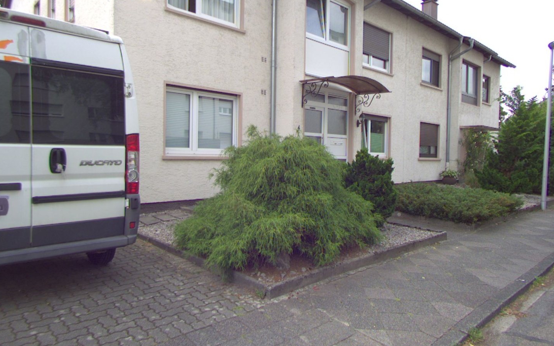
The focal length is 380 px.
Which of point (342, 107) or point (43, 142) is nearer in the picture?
point (43, 142)

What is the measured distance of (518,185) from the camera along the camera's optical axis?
12.2m

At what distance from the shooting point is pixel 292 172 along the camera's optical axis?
4588mm

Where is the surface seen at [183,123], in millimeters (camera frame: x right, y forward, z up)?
(-1932, 7765, 973)

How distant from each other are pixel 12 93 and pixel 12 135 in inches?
13.4

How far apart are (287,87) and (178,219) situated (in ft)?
13.3

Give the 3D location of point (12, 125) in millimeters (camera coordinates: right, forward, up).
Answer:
(-2238, 3105, 389)

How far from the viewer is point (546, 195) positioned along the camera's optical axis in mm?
11243

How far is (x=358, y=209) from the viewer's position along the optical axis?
5173mm

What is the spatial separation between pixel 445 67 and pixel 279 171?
45.7ft

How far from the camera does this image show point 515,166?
1248 centimetres

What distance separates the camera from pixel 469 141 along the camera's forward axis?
16.1 meters

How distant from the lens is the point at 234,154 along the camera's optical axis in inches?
206

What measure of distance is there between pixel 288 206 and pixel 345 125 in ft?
22.0

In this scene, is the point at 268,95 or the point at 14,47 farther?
the point at 268,95

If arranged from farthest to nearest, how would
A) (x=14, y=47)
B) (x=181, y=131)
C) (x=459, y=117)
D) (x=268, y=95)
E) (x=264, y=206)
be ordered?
(x=459, y=117) > (x=268, y=95) > (x=181, y=131) > (x=264, y=206) > (x=14, y=47)

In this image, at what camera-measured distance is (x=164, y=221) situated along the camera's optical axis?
6533 millimetres

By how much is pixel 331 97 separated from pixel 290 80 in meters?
2.34

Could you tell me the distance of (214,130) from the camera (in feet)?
27.2

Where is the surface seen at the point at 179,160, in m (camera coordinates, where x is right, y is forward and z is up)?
(-1.93, 7.49, 0.24)

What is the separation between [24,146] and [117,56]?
48.4 inches

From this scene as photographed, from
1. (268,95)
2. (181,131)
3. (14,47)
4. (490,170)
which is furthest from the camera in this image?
(490,170)

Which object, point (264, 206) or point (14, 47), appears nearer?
point (14, 47)
